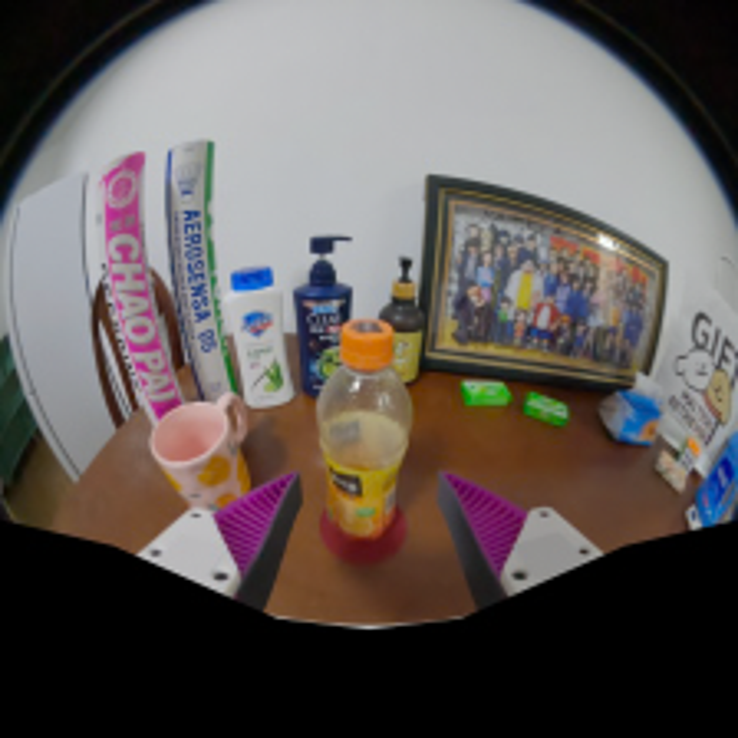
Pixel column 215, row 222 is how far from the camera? approx. 53.8 centimetres
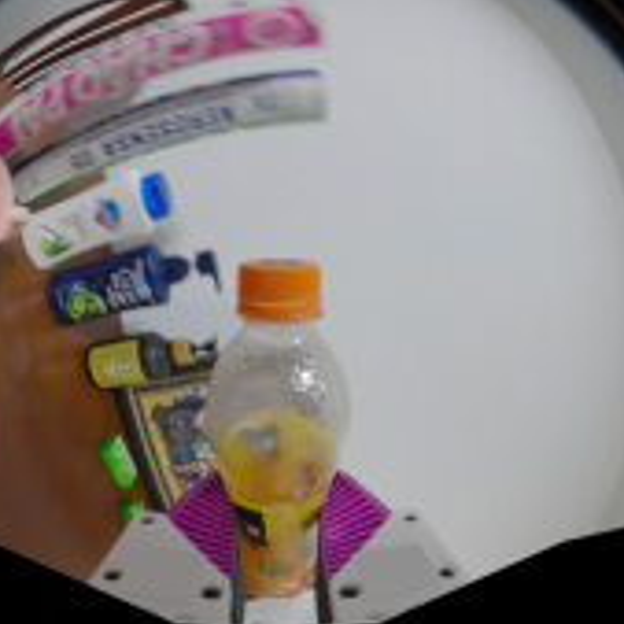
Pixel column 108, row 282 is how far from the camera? approx. 33.1 centimetres
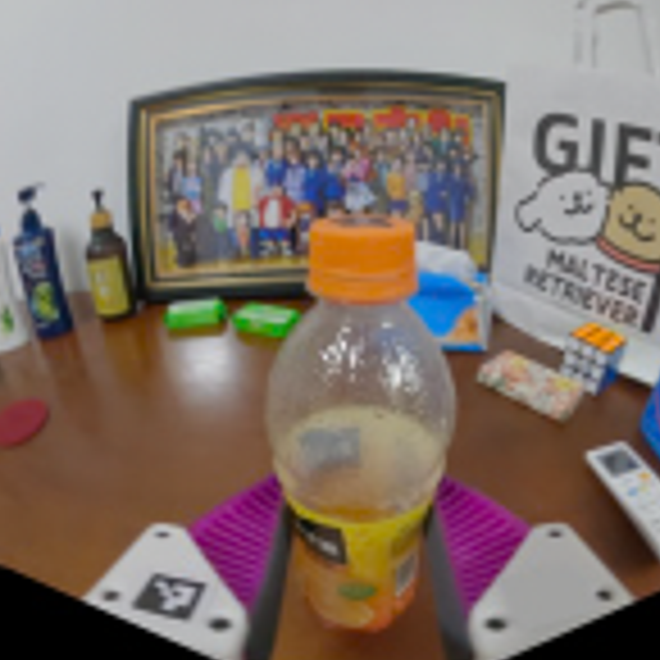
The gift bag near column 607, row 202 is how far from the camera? approx. 33.9 centimetres
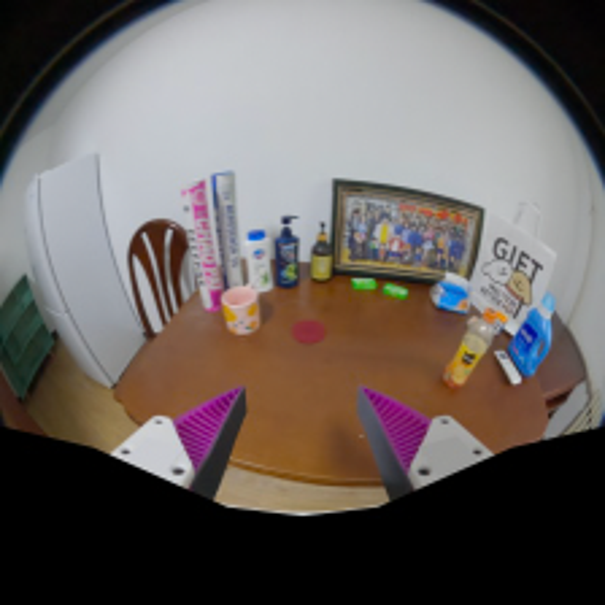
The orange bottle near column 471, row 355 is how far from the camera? approx. 39.7 centimetres
